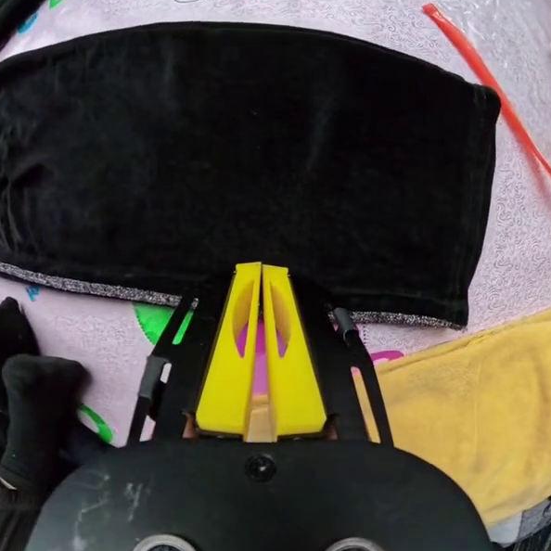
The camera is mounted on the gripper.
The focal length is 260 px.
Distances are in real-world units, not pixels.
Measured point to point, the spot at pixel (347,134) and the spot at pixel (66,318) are 14.4 inches apart.
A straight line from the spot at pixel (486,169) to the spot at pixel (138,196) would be 12.2 inches long.
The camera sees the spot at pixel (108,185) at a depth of 7.9 inches.
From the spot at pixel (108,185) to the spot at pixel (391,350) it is 12.4 inches.
